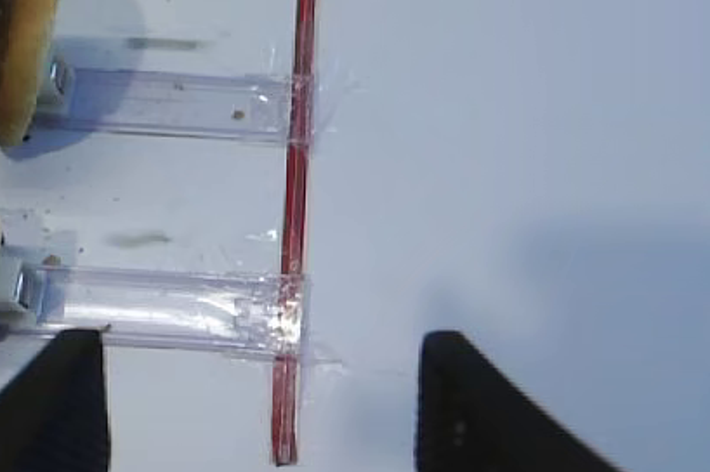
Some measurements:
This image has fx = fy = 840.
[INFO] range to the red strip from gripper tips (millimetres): 275
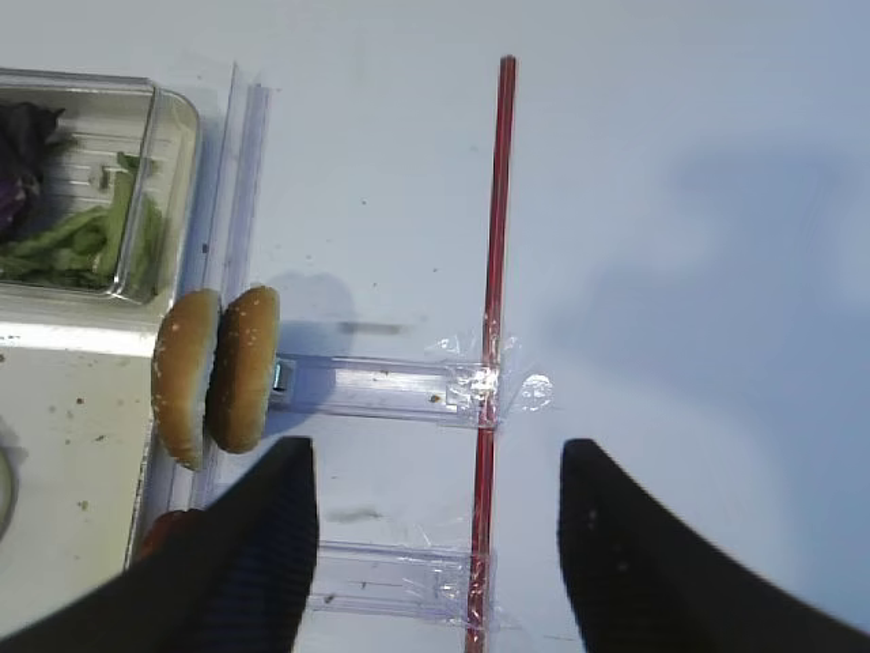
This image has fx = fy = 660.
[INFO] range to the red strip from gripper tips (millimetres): 291
